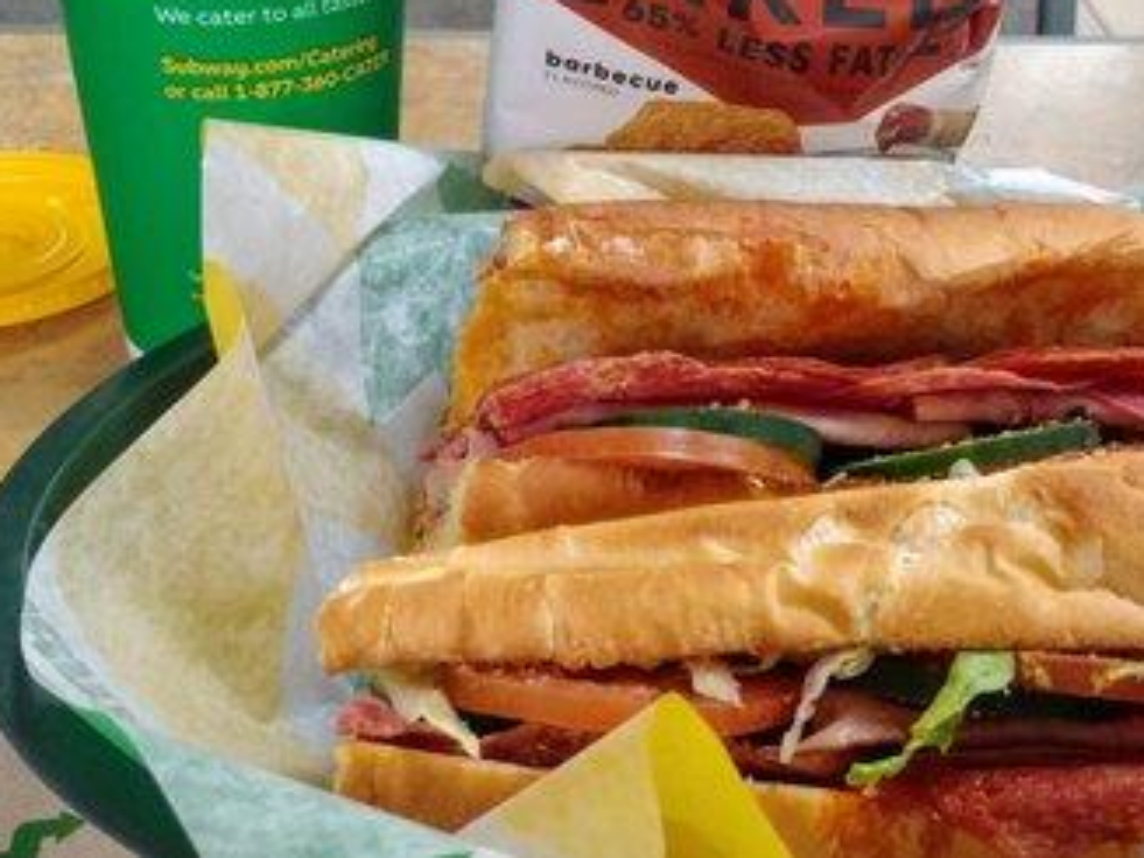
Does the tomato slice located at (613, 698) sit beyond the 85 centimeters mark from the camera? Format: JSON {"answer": false}
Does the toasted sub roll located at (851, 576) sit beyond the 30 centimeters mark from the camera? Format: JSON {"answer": true}
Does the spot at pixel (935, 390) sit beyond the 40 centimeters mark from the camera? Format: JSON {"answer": true}
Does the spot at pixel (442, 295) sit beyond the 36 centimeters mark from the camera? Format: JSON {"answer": true}
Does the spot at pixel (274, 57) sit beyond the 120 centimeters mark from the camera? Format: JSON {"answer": false}
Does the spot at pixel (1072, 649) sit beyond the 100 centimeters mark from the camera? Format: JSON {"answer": false}
